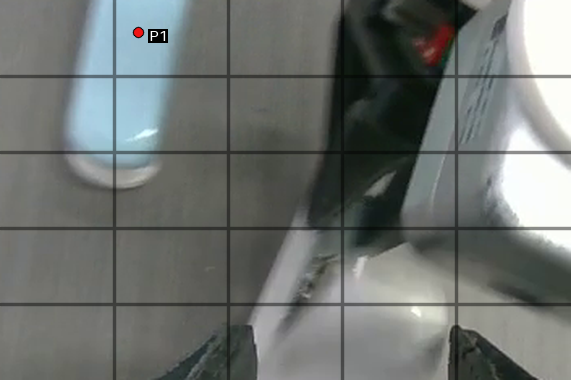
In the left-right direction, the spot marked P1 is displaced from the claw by 7cm to the left.
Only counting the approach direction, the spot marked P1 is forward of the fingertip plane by 10cm.
